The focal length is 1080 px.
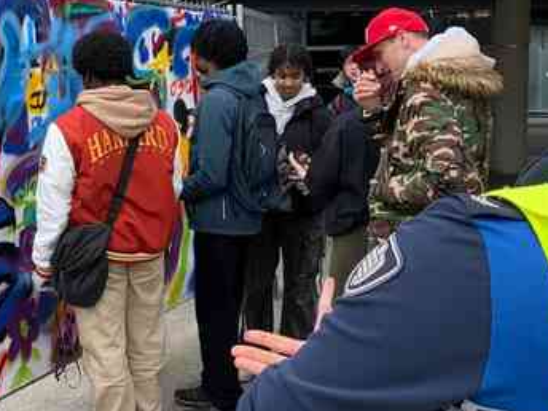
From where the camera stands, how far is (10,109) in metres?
4.42

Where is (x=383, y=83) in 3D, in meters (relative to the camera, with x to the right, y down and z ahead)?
(0.48, -0.54, 4.75)

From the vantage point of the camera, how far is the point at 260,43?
33.6 ft

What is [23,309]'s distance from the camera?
15.1 ft

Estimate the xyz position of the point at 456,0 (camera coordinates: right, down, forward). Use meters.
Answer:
(3.68, -4.13, 21.82)

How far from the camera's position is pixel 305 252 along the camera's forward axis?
18.6 ft

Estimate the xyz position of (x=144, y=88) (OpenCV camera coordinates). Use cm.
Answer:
(-58, -52, 480)

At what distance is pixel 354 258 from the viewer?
16.4ft

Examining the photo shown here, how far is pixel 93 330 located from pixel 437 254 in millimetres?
3382

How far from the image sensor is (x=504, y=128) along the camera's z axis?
50.0 feet

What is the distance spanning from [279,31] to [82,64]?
833 cm

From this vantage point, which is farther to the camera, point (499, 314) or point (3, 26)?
point (3, 26)

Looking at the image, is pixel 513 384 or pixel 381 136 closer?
pixel 513 384

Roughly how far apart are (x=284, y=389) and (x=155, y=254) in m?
3.31

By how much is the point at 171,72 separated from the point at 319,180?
166 centimetres

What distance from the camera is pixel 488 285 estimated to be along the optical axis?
1.16 m

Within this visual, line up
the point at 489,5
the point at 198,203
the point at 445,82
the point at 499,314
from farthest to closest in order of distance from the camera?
1. the point at 489,5
2. the point at 198,203
3. the point at 445,82
4. the point at 499,314

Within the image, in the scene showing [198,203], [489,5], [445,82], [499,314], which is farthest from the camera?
[489,5]

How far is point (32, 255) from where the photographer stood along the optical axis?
4358 millimetres

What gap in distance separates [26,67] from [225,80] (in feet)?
3.32

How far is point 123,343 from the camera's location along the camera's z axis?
4.48 metres

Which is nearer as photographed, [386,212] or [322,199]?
[386,212]

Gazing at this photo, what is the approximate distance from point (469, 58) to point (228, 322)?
177 cm
